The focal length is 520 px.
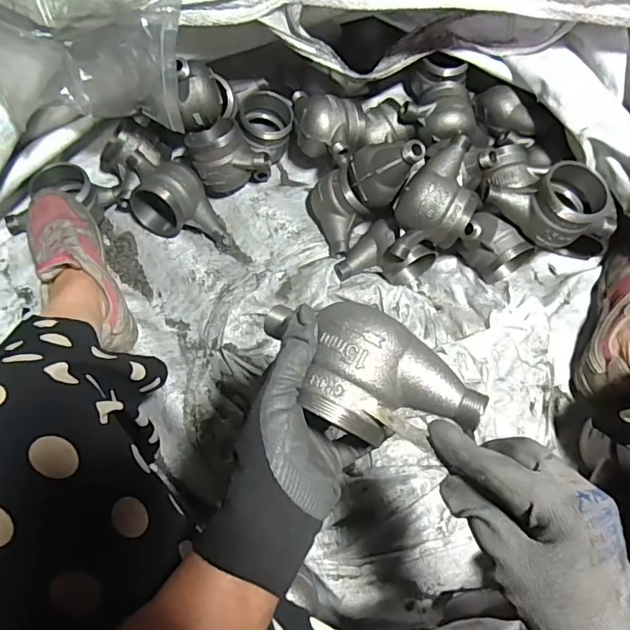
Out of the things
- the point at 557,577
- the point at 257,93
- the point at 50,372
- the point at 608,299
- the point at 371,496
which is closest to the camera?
the point at 557,577

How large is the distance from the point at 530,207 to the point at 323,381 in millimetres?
422

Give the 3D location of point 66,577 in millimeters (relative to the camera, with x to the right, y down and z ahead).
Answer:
(-130, 137, 269)

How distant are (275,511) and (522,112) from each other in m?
0.680

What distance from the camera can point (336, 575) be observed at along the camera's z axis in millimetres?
583

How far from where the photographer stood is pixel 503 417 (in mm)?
633

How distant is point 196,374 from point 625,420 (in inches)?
19.61

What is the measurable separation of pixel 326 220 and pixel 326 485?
48.2cm

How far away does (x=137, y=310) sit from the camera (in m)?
0.739

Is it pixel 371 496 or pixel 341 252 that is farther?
pixel 341 252

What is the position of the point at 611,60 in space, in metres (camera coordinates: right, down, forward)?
(0.379, -0.325, 0.659)

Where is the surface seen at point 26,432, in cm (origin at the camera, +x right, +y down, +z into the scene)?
(-15.8, 6.4, 28.3)

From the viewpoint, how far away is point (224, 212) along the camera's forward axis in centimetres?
79.3

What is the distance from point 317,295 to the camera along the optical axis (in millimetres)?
695

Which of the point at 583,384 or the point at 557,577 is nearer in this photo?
the point at 557,577

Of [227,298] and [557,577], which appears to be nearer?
[557,577]

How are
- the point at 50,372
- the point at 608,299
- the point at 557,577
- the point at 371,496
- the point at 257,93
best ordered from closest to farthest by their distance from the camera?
the point at 557,577
the point at 50,372
the point at 371,496
the point at 608,299
the point at 257,93

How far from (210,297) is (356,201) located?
0.789 ft

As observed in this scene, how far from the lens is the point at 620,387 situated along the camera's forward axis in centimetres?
60.0

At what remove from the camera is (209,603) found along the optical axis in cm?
26.5

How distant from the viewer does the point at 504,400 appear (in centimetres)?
64.6

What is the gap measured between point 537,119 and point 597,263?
0.219m

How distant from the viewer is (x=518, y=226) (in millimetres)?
640
